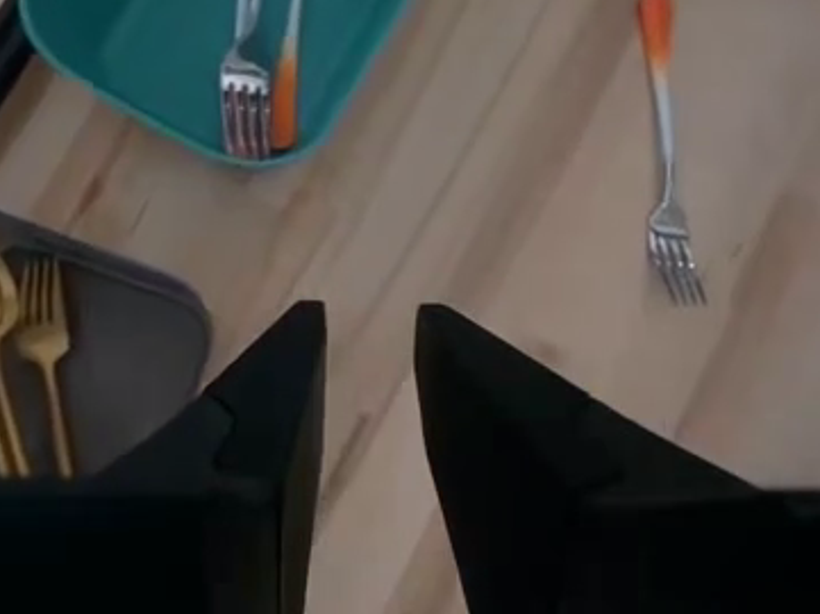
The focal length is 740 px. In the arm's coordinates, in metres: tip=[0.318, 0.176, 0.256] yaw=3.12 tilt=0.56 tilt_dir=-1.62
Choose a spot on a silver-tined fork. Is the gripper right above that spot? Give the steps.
Silver-tined fork: at (671, 258)
Going straight down, the gripper lands at: (331, 369)
Error right in the picture ≈ 0.182 m
Error up in the picture ≈ 0.056 m
Picture right, in the arm's axes = (cos(yaw), sin(yaw)) = (cos(3.12), sin(3.12)) = (-1.000, 0.022)
Picture up, in the arm's axes = (-sin(yaw), cos(yaw)) = (-0.022, -1.000)
Move = error right * picture right + error up * picture up = 0.182 * (-1.000, 0.022) + 0.056 * (-0.022, -1.000) = (-0.183, -0.052) m
New position = tip + move = (0.318, 0.176) + (-0.183, -0.052) = (0.135, 0.124) m
Distance to move = sqrt((-0.183)^2 + (-0.052)^2) = 0.190 m
Lined up (within 0.02 m)? 0.190 >= 0.02, so no
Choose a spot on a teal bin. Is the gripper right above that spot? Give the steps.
Teal bin: at (126, 26)
Going straight down, the gripper lands at: (331, 369)
Error right in the picture ≈ -0.105 m
Error up in the picture ≈ 0.176 m
Picture right, in the arm's axes = (cos(yaw), sin(yaw)) = (cos(3.12), sin(3.12)) = (-1.000, 0.022)
Picture up, in the arm's axes = (-sin(yaw), cos(yaw)) = (-0.022, -1.000)
Move = error right * picture right + error up * picture up = -0.105 * (-1.000, 0.022) + 0.176 * (-0.022, -1.000) = (0.101, -0.178) m
New position = tip + move = (0.318, 0.176) + (0.101, -0.178) = (0.419, -0.002) m
Distance to move = sqrt(0.101^2 + (-0.178)^2) = 0.205 m
Lined up (within 0.02 m)? 0.205 >= 0.02, so no
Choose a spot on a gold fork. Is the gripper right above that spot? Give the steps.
Gold fork: at (46, 321)
Going straight down, the gripper lands at: (331, 369)
Error right in the picture ≈ -0.137 m
Error up in the picture ≈ 0.023 m
Picture right, in the arm's axes = (cos(yaw), sin(yaw)) = (cos(3.12), sin(3.12)) = (-1.000, 0.022)
Picture up, in the arm's axes = (-sin(yaw), cos(yaw)) = (-0.022, -1.000)
Move = error right * picture right + error up * picture up = -0.137 * (-1.000, 0.022) + 0.023 * (-0.022, -1.000) = (0.136, -0.026) m
New position = tip + move = (0.318, 0.176) + (0.136, -0.026) = (0.454, 0.150) m
Distance to move = sqrt(0.136^2 + (-0.026)^2) = 0.138 m
Lined up (within 0.02 m)? 0.138 >= 0.02, so no
